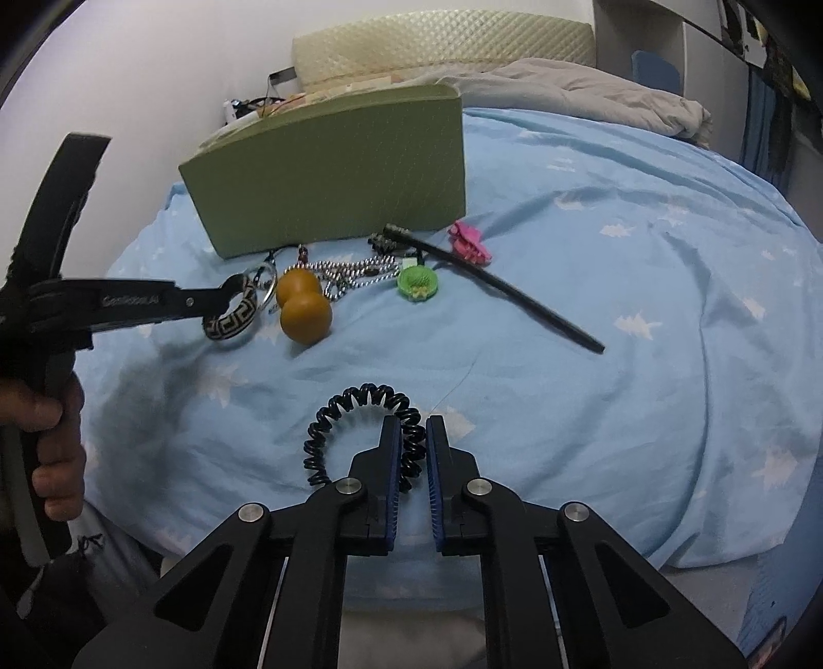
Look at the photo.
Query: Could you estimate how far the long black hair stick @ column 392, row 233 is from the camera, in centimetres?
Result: 22.6
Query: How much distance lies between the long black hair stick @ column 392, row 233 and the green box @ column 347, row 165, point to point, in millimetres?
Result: 63
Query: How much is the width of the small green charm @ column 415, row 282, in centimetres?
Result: 2.4
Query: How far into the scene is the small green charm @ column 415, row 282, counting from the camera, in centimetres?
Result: 18.6
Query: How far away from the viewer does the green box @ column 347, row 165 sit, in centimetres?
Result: 20.5
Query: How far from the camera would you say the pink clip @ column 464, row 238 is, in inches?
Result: 8.0
